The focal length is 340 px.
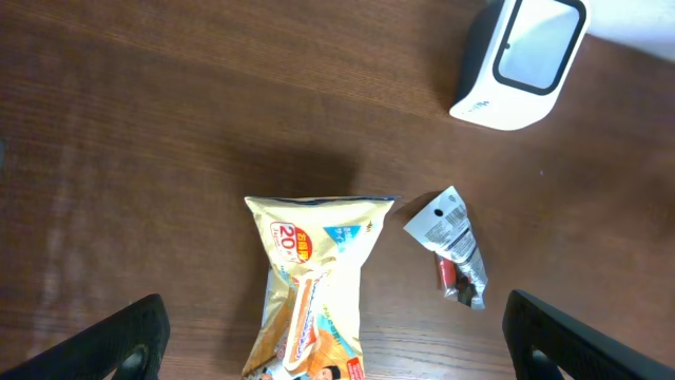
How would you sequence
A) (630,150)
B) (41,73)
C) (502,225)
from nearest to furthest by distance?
(41,73) < (502,225) < (630,150)

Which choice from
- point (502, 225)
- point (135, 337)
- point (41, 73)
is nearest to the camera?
point (135, 337)

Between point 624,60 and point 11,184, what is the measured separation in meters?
0.68

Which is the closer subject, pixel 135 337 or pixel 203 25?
pixel 135 337

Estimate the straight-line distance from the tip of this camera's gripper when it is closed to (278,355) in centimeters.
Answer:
22.9

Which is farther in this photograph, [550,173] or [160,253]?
[550,173]

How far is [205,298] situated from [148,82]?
0.21m

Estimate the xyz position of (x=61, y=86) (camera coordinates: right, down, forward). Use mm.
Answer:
(-248, -94, 303)

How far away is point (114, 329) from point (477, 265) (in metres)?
0.34

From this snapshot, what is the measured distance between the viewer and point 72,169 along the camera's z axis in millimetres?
305

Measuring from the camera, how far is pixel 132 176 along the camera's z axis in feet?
1.03

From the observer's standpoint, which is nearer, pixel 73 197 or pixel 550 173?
pixel 73 197

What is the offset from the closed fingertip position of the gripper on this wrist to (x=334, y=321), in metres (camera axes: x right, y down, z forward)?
(-0.003, 0.094, 0.238)

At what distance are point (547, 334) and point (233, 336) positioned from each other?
1.046ft

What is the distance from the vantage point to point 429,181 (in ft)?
1.24

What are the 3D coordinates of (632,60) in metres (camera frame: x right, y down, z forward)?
(0.376, -0.167, 0.434)

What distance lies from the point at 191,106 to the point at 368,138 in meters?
0.18

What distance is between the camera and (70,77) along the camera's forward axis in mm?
304

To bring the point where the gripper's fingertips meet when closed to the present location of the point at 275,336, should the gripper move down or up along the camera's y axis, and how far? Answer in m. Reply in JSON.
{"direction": "down", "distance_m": 0.094}

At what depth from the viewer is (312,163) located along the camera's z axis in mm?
350

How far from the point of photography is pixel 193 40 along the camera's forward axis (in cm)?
32.6

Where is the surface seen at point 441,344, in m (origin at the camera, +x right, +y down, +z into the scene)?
(0.115, 0.172, 0.382)

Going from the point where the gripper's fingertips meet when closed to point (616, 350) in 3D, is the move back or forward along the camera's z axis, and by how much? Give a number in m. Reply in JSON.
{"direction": "back", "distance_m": 0.030}

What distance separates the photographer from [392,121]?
14.48 inches

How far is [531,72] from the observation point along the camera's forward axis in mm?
323

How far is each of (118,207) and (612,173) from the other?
562 mm

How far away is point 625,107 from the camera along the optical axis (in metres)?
0.43
